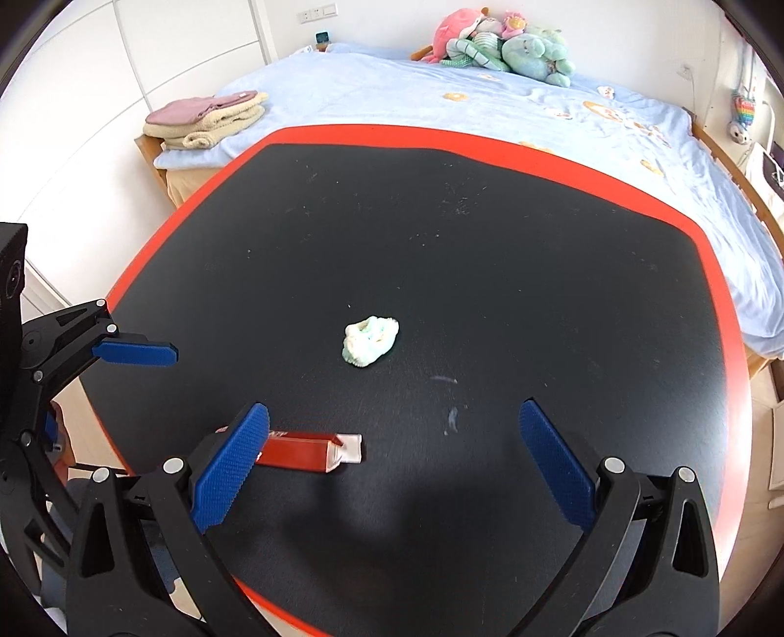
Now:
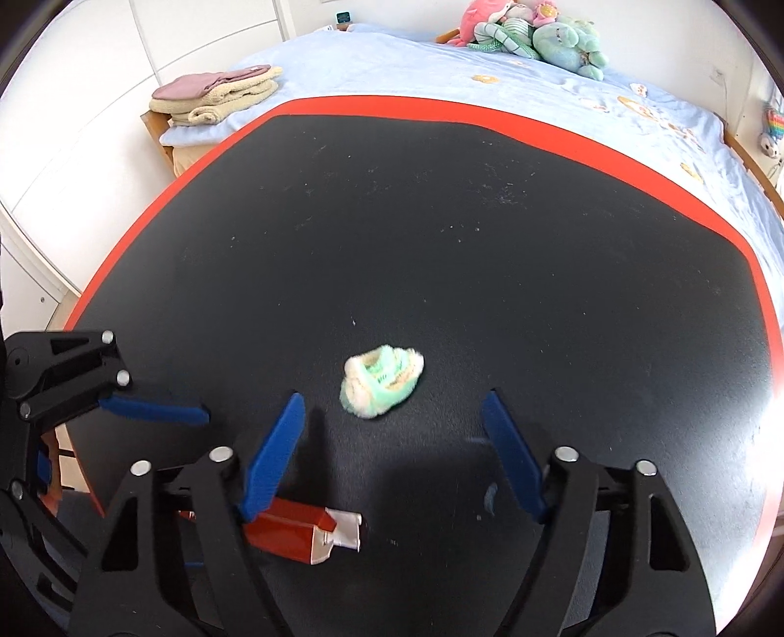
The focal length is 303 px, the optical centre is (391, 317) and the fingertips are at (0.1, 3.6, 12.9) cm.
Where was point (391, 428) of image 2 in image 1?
[379, 372]
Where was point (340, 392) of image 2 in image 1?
[342, 347]
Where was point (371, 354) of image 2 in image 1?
[363, 322]
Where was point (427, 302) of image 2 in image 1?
[400, 288]
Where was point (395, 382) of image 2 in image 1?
[380, 340]
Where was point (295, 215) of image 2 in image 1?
[297, 231]
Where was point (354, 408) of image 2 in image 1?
[352, 357]
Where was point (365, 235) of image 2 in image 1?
[354, 244]
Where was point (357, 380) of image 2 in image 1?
[354, 338]
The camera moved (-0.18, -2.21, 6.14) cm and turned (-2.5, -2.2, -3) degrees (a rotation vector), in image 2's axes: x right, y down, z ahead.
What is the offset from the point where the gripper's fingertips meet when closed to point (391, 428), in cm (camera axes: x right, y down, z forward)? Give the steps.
Same point in image 1: (379, 372)
Lens distortion: small
With the camera's turn undone = (379, 372) rotated by (2.5, 2.2, 3) degrees = (388, 358)
Disparity in y = 358 - 428 = -70 px
Pixels from centre = 358 - 317 = 41 px
Depth = (focal length × move down - pixels from centre × move ahead) / disparity = (303 × (-2.21) - 41 × 6.14) / (-70) = (-669.63 - 251.74) / (-70) = -921.37 / (-70) = 13.2 cm
Right of the camera ≈ 0.0 cm
Down from the camera ≈ 5.1 cm
From the fingertips = (right, down, depth) - fingertips = (0.0, 5.1, 13.2) - (0.1, 3.6, 12.9) = (-0.1, 1.5, 0.3) cm
Between the fingers? maybe
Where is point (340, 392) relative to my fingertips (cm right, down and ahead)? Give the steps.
Same point in image 1: (342, 347)
Lens distortion: small
With the camera's turn undone = (342, 347) rotated by (2.5, 2.2, 3) degrees = (353, 331)
Disparity in y = 331 - 392 = -61 px
Pixels from centre = 331 - 317 = 14 px
Depth = (focal length × move down - pixels from centre × move ahead) / disparity = (303 × (-2.21) - 14 × 6.14) / (-61) = (-669.63 - 85.96) / (-61) = -755.59 / (-61) = 12.4 cm
Right of the camera ≈ -2.2 cm
Down from the camera ≈ 3.2 cm
From the fingertips = (right, down, depth) - fingertips = (-2.2, 3.2, 12.4) - (0.1, 3.6, 12.9) = (-2.3, -0.4, -0.5) cm
Between the fingers? maybe
